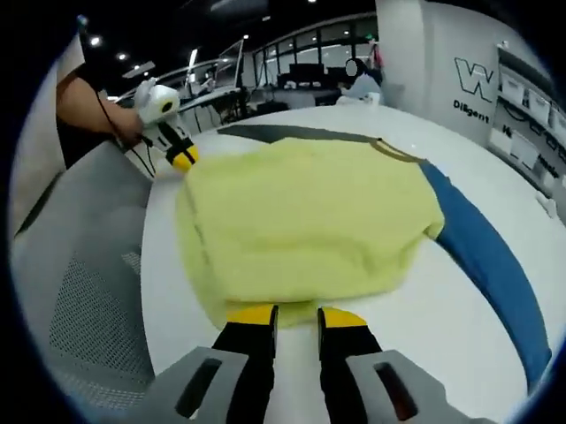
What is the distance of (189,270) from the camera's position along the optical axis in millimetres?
159

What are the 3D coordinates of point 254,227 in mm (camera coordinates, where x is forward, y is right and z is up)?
(189, -40, -7)

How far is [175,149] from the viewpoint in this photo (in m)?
0.26

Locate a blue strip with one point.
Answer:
(486, 256)

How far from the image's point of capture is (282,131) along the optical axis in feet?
1.48

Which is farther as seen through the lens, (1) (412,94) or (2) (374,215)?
(1) (412,94)

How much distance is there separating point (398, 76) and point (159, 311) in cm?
287.4

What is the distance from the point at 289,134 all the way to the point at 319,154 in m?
0.16

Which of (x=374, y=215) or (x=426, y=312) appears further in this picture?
(x=374, y=215)

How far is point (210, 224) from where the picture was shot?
19.7cm

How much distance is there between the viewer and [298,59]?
368.9cm

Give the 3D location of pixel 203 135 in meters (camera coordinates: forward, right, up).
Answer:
(0.537, -0.305, 0.289)

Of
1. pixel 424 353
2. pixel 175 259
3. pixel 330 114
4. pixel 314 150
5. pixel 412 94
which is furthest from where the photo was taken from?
pixel 412 94

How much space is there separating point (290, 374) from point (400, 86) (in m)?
2.66

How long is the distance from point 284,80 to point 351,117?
2439 mm

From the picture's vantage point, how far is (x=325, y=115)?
597mm

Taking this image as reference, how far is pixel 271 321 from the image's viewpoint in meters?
0.09

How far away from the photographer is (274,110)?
7.992 feet
